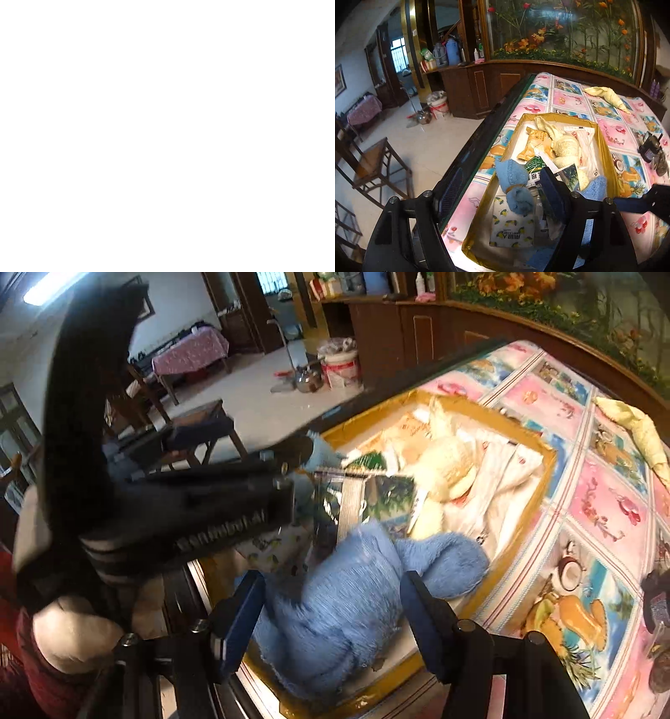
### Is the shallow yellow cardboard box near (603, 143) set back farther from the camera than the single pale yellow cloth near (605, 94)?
no

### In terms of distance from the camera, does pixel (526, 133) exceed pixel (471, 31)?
no

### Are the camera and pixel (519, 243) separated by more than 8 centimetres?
yes

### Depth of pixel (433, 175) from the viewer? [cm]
108.9 centimetres

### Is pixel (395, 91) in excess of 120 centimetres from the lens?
yes

